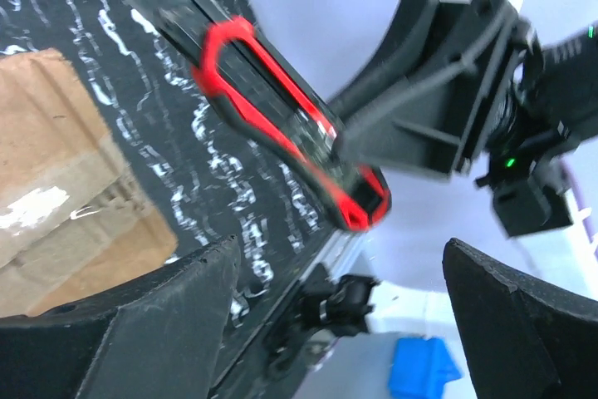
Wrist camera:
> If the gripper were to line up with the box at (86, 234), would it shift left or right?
Left.
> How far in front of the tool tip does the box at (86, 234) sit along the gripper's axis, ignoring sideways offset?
2.0 cm.
